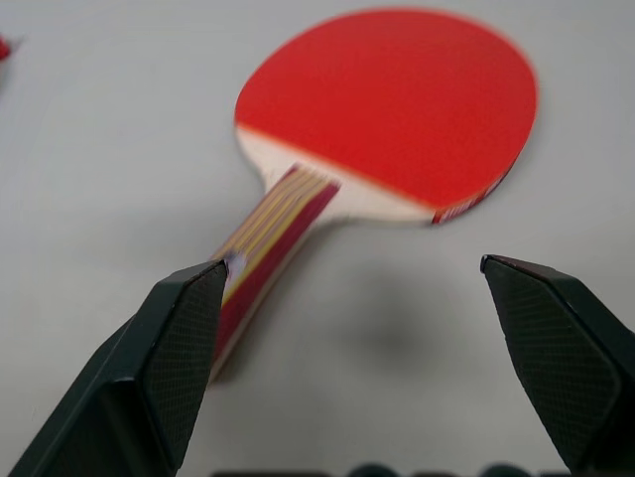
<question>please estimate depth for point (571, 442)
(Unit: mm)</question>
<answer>69 mm.</answer>
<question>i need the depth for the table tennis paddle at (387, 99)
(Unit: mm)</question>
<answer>206 mm.</answer>
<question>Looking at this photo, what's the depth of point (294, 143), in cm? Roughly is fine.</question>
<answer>20 cm.</answer>
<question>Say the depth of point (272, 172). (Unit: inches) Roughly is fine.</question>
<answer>7 in.</answer>
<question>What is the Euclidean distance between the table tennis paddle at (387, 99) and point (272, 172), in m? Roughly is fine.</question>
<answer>0.07 m.</answer>
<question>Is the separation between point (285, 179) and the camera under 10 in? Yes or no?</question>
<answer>Yes.</answer>
